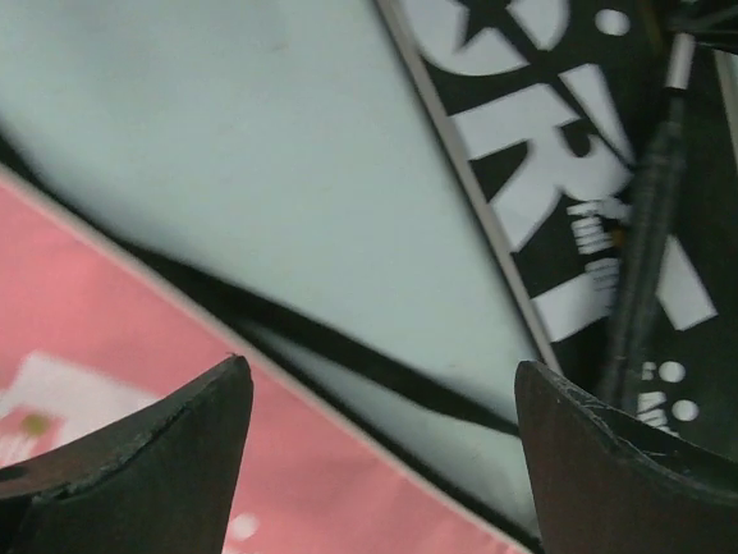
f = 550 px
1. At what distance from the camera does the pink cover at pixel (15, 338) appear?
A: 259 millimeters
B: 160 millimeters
A
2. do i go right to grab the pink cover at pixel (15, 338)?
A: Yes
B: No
B
